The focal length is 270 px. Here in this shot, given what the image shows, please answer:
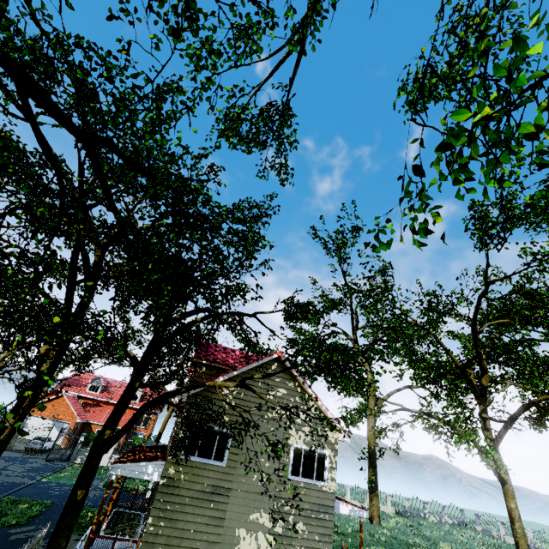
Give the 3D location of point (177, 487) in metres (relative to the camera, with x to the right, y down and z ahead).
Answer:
(-4.01, 8.77, 11.30)

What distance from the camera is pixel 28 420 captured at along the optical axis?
34.5 metres

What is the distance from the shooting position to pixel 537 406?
1861cm

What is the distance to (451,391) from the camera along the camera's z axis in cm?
2338

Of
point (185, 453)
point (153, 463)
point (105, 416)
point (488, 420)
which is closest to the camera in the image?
point (185, 453)

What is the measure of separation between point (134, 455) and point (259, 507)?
634cm

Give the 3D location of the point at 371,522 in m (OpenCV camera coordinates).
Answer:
(9.70, 24.96, 27.59)

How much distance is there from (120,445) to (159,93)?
47.3 metres

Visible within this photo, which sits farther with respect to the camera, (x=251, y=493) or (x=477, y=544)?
(x=477, y=544)

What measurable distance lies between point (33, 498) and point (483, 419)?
28976 millimetres

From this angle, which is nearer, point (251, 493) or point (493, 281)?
point (251, 493)

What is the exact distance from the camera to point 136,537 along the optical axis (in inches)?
515

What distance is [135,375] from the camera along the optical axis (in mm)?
8578

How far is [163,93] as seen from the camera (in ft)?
24.9

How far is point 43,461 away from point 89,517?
55.4 feet

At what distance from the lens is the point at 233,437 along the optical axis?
10.1m

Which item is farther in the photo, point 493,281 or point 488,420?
point 488,420

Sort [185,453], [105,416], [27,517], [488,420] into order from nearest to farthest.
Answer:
[185,453] → [27,517] → [488,420] → [105,416]

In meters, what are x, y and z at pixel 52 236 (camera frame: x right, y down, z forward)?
(-4.45, -0.77, 5.51)

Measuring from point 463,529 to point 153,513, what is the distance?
4668 cm

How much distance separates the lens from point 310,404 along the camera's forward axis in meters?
14.5

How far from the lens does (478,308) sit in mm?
18859

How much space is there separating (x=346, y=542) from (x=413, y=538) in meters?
11.2
